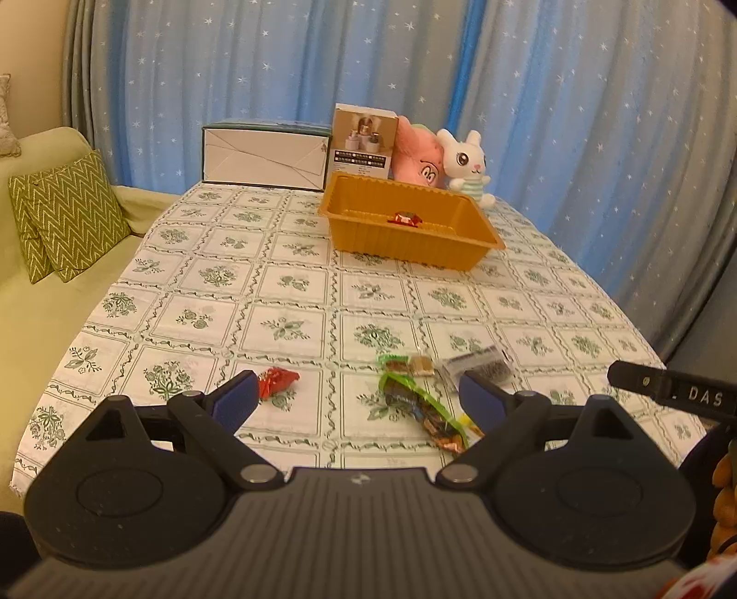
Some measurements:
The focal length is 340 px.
Of the spot at <104, 269> and the spot at <427, 38>, the one with the larger depth is the spot at <104, 269>.
Between the spot at <327, 407> and the spot at <389, 345>, the lens is nearest to the spot at <327, 407>.
The z-distance from the camera to the spot at <344, 227> is forty-seven centimetres.
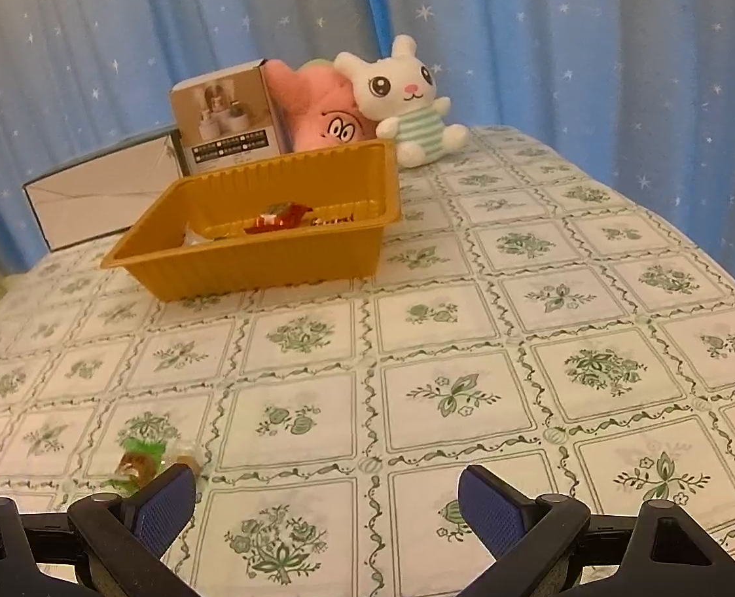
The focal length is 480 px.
Of the spot at <302, 393> and the spot at <643, 555>, the one with the larger depth is the spot at <302, 393>.
Between the spot at <646, 391> and the spot at <493, 496>, the lens is nearest to the spot at <493, 496>.
The z-distance from the camera to the spot at <565, 524> is eight centimetres.
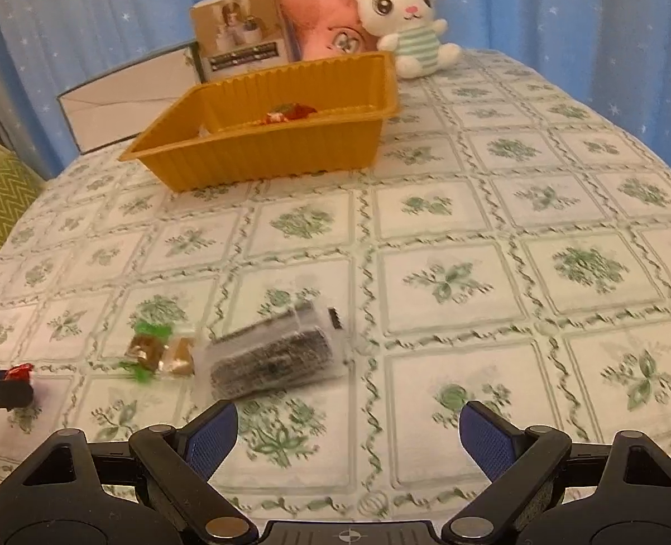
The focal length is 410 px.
Of the spot at <461, 34> and the spot at <173, 411>, the one with the larger depth is the spot at <461, 34>.
Between the spot at <87, 120> and the spot at <139, 317>, the lens is nearest to the spot at <139, 317>.
The z-distance from the camera to the spot at <34, 244> is forty-three centimetres.
